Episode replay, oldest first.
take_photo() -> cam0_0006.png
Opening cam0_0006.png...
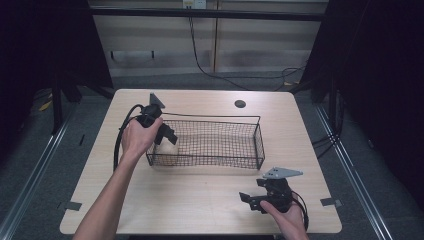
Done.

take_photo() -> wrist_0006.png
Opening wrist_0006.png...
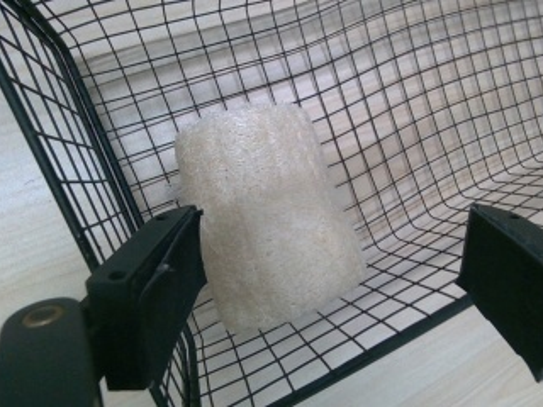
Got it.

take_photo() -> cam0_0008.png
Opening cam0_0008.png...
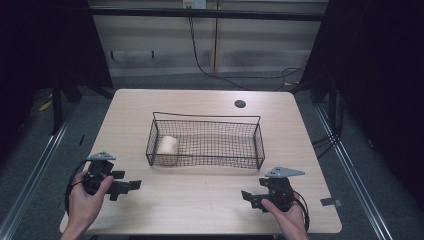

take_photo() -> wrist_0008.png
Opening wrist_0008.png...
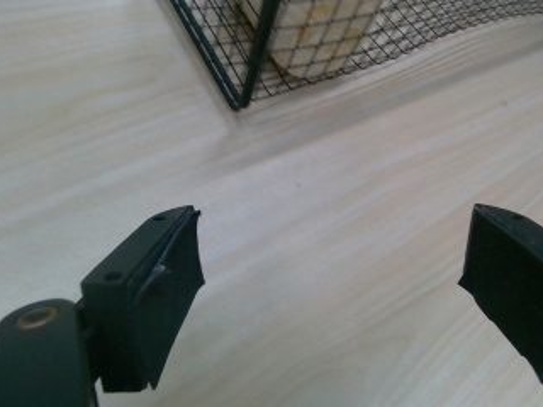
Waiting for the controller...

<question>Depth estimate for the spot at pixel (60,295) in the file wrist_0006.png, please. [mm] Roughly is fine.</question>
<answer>170mm</answer>
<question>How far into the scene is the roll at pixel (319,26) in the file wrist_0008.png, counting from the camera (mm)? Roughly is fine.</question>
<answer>177mm</answer>
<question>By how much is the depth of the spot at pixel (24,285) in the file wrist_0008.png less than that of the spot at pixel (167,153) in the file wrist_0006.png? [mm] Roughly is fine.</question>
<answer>40mm</answer>
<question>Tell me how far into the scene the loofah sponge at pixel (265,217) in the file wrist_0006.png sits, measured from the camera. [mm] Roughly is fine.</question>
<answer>130mm</answer>
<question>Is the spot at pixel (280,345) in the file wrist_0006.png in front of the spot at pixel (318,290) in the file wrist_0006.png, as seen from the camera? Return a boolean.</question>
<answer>false</answer>
